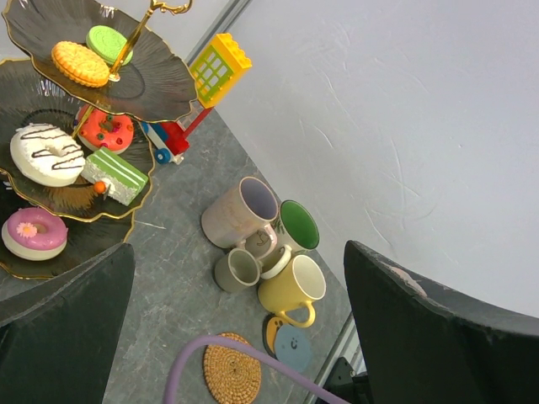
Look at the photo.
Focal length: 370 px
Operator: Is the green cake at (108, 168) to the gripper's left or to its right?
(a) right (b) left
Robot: b
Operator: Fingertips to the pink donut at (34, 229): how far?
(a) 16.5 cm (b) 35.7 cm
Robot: b
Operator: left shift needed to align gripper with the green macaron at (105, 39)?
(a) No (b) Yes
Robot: b
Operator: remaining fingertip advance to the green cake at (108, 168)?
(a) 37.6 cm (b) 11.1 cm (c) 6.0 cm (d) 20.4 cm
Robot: d
